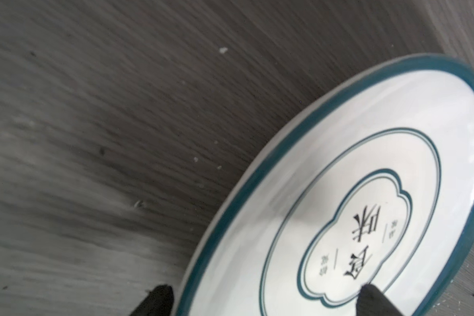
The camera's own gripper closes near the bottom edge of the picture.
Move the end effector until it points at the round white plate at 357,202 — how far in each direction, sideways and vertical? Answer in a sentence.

Lining up the fingers on the round white plate at 357,202 means moving them 4.6 centimetres to the right and 1.1 centimetres up.

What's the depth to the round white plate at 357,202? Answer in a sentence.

The camera is separated from the round white plate at 357,202 by 12.5 centimetres.

